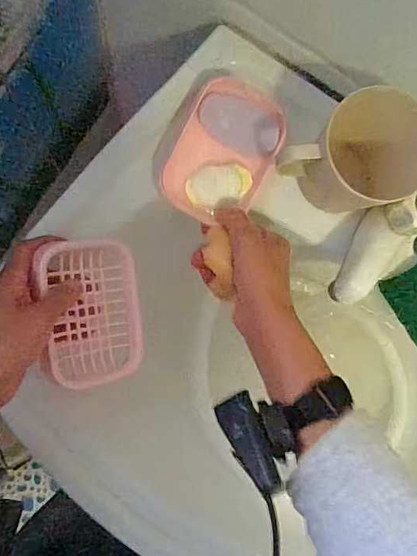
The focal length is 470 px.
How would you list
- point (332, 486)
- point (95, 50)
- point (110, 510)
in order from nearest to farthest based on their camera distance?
point (332, 486) < point (110, 510) < point (95, 50)

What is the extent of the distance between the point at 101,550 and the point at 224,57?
1.513ft

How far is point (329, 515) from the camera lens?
0.304 metres

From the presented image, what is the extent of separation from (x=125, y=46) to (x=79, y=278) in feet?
1.062

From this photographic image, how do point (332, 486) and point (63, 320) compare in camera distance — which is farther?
point (63, 320)

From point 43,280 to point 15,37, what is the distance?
240 mm

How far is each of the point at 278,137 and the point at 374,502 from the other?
312 millimetres

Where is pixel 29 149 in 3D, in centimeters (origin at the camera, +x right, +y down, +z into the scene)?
(-21.5, -15.4, 57.1)

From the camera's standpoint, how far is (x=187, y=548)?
45.6 centimetres

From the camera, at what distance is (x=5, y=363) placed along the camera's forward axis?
13.97 inches

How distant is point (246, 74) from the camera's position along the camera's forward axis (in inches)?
17.98

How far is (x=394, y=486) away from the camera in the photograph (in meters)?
0.286

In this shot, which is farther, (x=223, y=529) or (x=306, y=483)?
(x=223, y=529)

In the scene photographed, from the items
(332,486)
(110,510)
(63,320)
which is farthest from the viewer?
(110,510)

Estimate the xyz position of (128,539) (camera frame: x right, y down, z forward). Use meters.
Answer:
(-0.075, 0.246, 0.446)

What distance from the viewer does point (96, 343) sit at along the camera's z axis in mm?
420

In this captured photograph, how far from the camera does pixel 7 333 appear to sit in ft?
1.163

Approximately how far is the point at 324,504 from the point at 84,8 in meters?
0.525

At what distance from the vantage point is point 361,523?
0.289 meters

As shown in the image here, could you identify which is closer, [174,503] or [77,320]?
[77,320]

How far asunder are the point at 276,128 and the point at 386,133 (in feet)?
0.319

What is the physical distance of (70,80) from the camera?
564mm

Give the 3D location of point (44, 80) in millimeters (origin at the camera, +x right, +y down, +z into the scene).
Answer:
(-181, -218, 524)
